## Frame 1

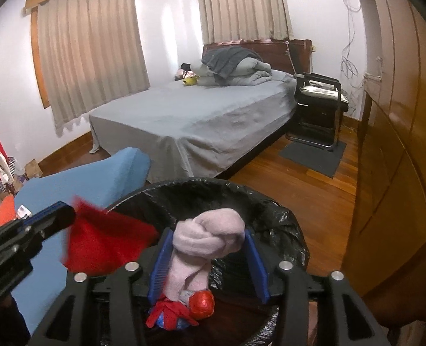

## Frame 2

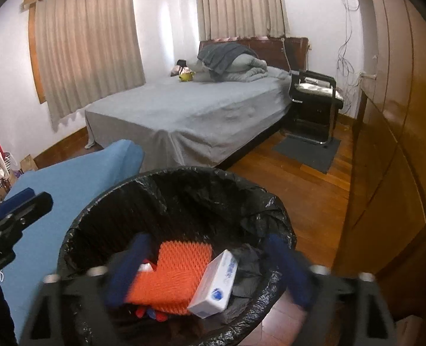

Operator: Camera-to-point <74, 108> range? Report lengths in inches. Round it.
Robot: Roughly 72 in
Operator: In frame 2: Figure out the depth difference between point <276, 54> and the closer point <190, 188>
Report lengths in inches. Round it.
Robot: Roughly 62 in
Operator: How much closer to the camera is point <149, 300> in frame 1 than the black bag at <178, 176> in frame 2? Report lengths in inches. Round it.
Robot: 11 in
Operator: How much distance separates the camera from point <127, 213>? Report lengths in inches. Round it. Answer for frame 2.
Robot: Roughly 13 in
